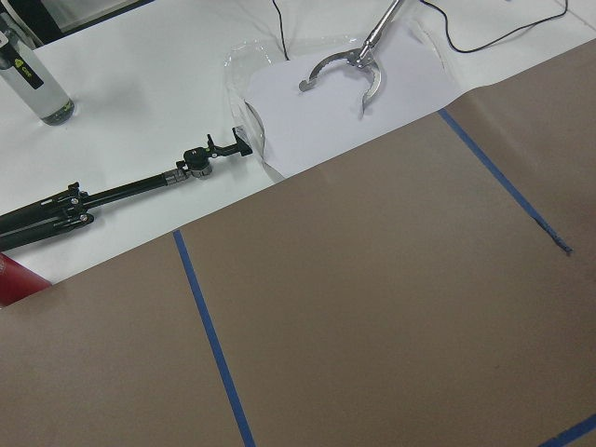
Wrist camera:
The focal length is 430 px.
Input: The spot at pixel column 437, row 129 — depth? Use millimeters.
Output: 592 millimeters
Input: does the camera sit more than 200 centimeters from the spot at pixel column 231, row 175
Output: no
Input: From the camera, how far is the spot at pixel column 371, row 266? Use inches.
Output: 20.1 inches
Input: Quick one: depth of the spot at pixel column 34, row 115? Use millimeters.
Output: 857 millimeters
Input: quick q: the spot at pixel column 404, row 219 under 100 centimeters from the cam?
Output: yes
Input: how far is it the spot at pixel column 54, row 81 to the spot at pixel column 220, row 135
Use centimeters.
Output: 33.5 centimeters
